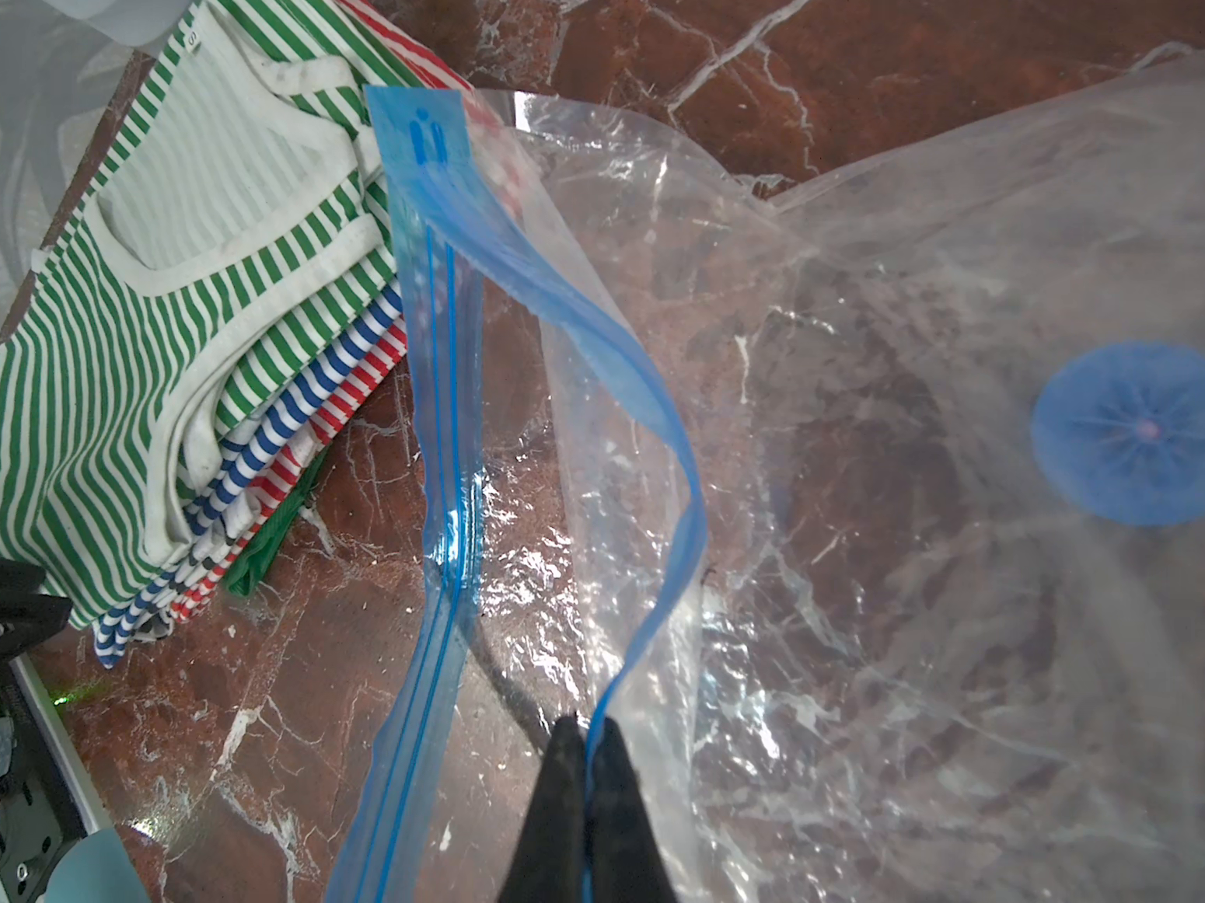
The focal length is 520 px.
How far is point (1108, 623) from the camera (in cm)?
16.2
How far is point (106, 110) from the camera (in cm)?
40.4
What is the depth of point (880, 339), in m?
0.194
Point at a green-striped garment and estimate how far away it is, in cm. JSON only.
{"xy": [221, 256], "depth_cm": 23.5}
